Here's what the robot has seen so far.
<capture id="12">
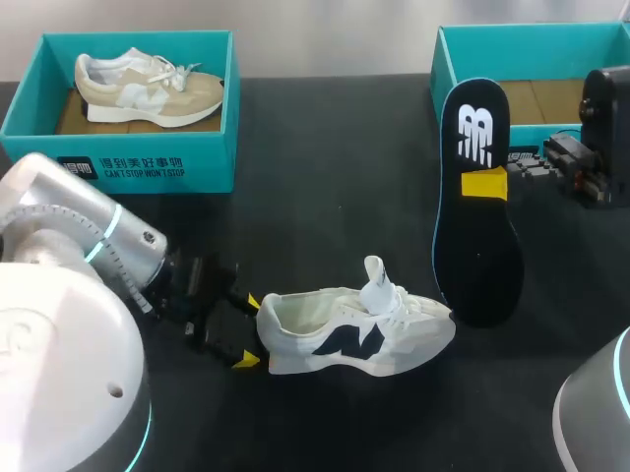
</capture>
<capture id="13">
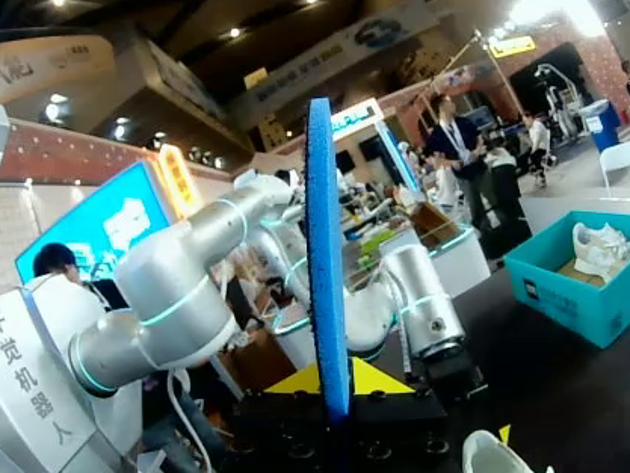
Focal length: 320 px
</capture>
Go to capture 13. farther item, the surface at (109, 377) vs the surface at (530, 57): The surface at (530, 57)
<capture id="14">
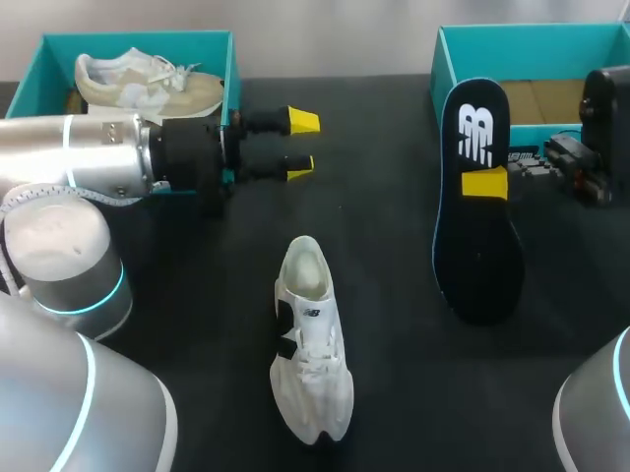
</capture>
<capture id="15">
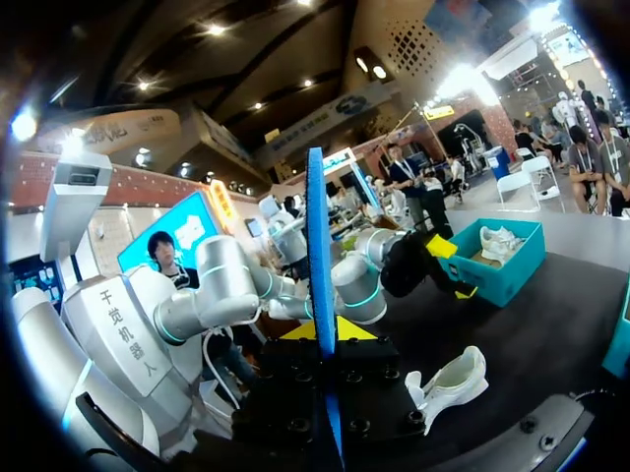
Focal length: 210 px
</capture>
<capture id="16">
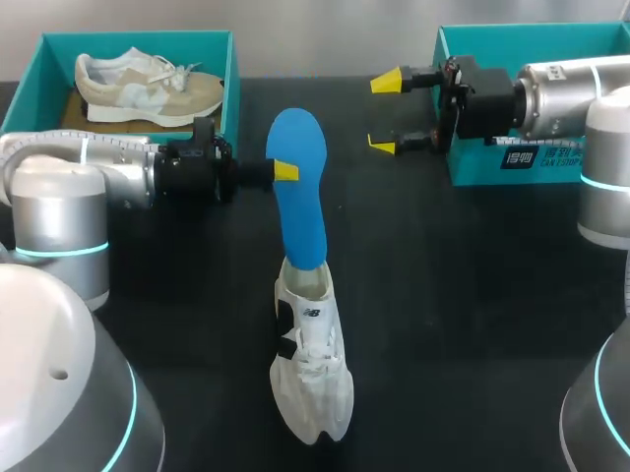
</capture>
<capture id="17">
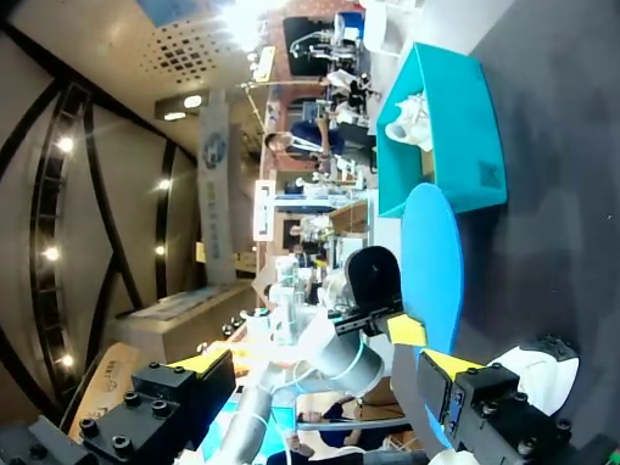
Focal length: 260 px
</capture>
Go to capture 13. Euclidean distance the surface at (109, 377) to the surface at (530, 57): 7.27 metres
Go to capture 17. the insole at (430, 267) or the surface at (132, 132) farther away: The surface at (132, 132)
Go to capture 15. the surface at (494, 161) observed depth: 3.31 metres
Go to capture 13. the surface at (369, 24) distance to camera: 5.75 metres
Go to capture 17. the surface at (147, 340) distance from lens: 4.21 metres
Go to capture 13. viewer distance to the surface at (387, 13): 5.51 metres
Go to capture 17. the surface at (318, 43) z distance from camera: 5.15 metres
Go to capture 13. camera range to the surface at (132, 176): 1.35 metres
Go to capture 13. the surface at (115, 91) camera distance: 3.79 metres
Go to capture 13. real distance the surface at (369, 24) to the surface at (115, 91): 5.20 metres
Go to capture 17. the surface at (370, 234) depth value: 1.39 metres
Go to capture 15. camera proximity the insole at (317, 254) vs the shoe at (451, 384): The insole
